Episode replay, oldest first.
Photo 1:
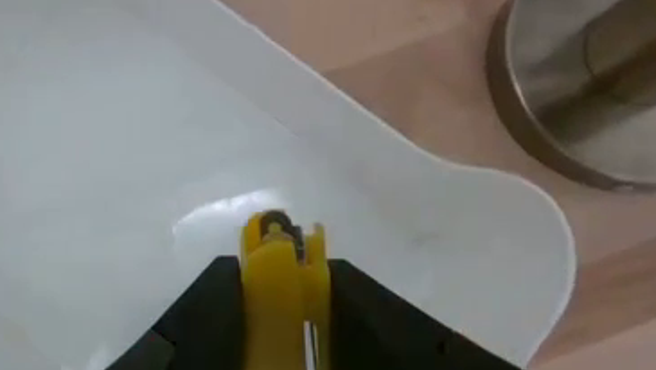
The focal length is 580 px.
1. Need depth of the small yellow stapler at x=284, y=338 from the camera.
9.3 centimeters
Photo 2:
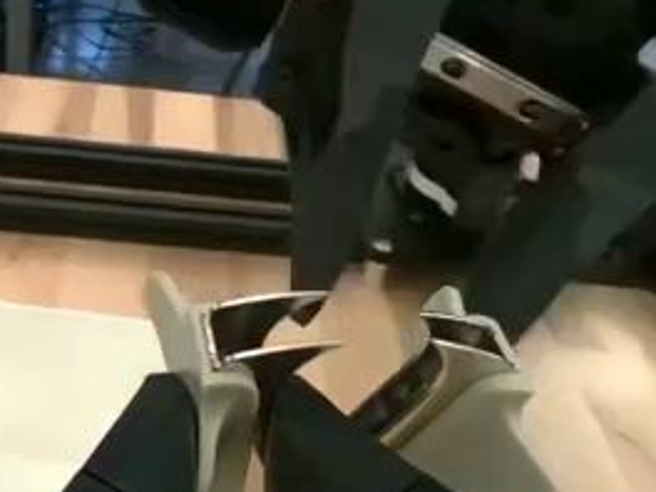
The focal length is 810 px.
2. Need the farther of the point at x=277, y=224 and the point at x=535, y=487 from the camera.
The point at x=277, y=224
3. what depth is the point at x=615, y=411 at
42.8 centimeters
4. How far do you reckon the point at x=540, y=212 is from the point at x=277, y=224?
29.7 centimeters
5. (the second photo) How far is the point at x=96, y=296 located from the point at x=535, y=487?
32.8 centimeters
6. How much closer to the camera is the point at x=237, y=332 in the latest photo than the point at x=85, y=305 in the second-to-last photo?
10.4 centimeters
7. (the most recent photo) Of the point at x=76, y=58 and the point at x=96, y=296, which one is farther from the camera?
The point at x=76, y=58
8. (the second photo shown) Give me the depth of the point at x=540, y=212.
17.1 centimeters
